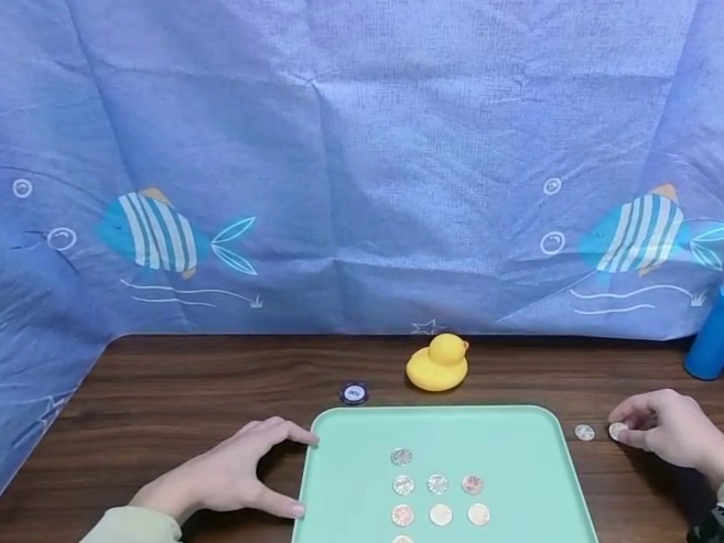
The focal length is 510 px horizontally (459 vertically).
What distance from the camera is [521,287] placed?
657 mm

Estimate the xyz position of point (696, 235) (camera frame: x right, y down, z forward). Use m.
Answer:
(0.430, -0.051, 0.617)

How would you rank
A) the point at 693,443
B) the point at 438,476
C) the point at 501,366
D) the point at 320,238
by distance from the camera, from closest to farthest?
the point at 693,443, the point at 438,476, the point at 320,238, the point at 501,366

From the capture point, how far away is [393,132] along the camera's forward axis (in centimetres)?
55.1

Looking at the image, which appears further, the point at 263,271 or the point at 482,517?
the point at 263,271

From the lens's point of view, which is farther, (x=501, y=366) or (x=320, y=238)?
(x=501, y=366)

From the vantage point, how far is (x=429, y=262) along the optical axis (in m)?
0.647

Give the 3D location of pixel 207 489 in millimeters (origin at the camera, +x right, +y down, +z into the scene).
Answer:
(-147, 233, 509)

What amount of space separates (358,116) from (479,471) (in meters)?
0.454

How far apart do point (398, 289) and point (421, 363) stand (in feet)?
0.379

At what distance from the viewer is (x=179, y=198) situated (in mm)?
629

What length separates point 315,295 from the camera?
28.58 inches

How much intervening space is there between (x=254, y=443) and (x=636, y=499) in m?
0.426

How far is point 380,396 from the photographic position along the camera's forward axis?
26.71 inches

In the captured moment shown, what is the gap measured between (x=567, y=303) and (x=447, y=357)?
0.187 m

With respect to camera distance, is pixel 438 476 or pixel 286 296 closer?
pixel 438 476

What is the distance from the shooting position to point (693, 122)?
0.552m

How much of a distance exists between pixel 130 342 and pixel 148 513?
399 mm

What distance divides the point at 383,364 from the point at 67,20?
55.6cm

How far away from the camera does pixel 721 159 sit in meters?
0.556

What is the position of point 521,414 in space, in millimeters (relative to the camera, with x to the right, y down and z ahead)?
(199, 198, 619)

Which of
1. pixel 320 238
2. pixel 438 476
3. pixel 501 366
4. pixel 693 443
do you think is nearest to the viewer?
pixel 693 443

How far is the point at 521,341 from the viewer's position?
2.559ft
